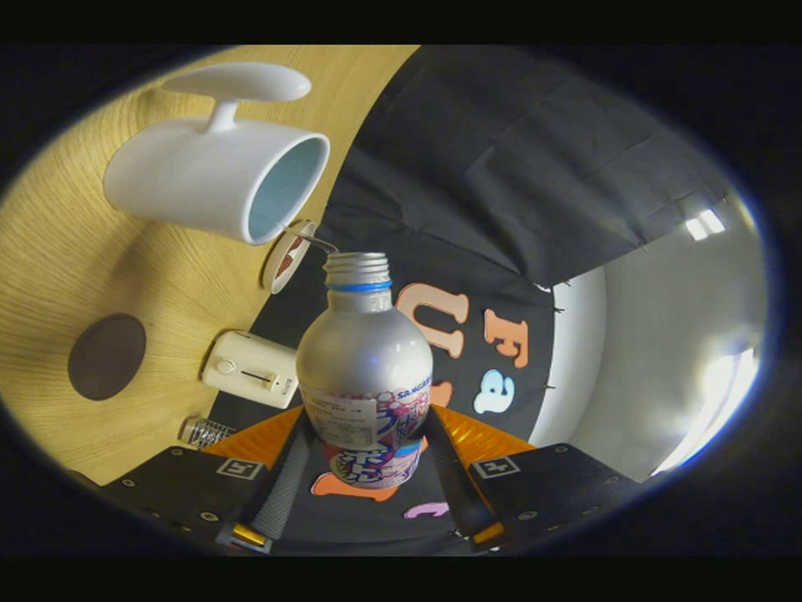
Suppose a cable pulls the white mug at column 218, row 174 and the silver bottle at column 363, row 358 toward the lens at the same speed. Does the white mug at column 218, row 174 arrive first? yes
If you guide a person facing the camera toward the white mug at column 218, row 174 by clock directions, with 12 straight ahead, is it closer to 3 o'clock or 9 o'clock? 3 o'clock
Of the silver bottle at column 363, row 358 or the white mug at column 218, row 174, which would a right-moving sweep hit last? the silver bottle
